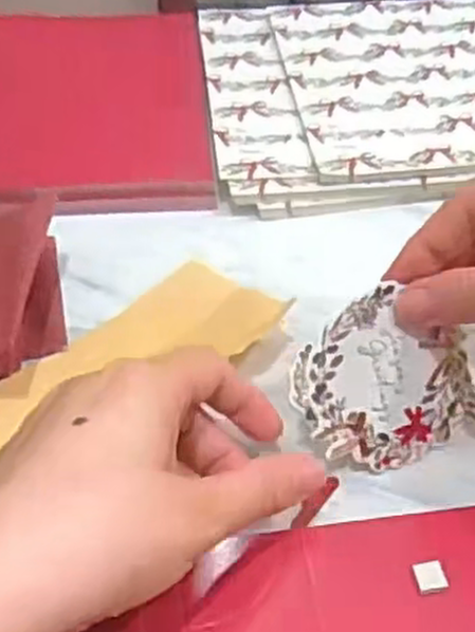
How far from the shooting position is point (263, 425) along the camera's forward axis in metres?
0.324

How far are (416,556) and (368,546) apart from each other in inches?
0.71

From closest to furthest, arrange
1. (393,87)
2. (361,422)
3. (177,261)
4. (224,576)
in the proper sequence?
(224,576) → (361,422) → (177,261) → (393,87)

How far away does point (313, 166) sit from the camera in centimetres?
44.2

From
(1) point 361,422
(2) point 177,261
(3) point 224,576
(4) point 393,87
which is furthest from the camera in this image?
(4) point 393,87

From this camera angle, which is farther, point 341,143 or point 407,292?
point 341,143

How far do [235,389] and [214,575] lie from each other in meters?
0.069

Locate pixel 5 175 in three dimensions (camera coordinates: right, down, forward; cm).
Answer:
(-15.0, -9.0, 56.8)

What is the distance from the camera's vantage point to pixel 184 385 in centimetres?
28.0

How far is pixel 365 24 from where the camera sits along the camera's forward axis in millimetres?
541

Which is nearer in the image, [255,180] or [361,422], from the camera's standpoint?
[361,422]

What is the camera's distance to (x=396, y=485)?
0.330m

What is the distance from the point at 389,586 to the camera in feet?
0.970

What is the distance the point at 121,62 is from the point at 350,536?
0.394m

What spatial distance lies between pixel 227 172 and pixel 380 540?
0.217m

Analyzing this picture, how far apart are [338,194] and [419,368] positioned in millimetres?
136

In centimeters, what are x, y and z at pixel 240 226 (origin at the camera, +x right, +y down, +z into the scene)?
(0.2, -4.5, 43.9)

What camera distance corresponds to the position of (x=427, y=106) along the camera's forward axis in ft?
1.568

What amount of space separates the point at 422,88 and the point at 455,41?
0.058 metres

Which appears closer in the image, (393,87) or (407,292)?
(407,292)

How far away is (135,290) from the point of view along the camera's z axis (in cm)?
40.9

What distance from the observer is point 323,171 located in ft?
1.439

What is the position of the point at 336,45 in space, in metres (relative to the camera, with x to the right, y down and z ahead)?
(0.061, -0.162, 0.523)
